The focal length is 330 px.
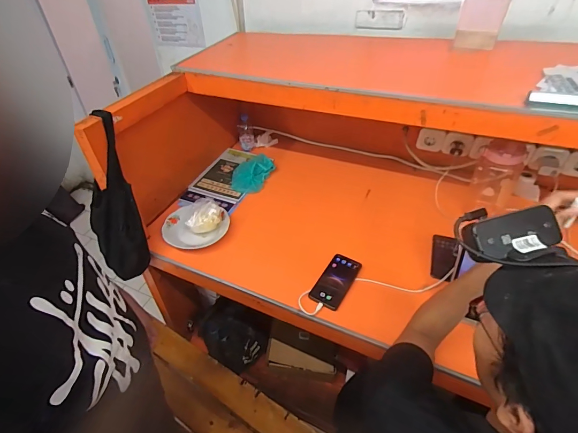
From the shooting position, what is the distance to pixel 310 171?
150.2 centimetres

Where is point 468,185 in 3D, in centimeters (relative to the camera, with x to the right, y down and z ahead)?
(54.2, -9.5, 109.4)

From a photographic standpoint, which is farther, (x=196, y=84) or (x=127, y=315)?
(x=196, y=84)

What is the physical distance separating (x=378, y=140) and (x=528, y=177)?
0.486 m

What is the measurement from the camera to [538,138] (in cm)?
75.3

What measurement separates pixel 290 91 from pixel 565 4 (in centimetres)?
76.7

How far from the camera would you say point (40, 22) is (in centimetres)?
173.0

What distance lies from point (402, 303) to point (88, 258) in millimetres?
700

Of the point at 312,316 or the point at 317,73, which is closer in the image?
the point at 312,316

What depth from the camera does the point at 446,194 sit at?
1097mm

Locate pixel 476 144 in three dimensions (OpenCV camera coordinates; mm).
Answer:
(591, -231, 1144)

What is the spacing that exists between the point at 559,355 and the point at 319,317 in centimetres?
54.7

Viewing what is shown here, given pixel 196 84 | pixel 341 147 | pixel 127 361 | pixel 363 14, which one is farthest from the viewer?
pixel 341 147

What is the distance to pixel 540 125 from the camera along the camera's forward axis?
0.742m

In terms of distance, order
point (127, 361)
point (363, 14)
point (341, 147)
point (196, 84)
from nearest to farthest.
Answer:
point (127, 361) < point (196, 84) < point (363, 14) < point (341, 147)

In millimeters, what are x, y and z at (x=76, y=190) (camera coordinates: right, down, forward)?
(-1603, -200, 2324)

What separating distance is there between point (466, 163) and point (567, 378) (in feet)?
3.228

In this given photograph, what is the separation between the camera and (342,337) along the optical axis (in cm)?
80.7

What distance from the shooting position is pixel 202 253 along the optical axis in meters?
1.022

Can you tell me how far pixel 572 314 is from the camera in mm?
314

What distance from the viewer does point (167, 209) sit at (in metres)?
1.116

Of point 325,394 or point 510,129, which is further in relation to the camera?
point 325,394

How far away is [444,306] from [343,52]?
92.3cm
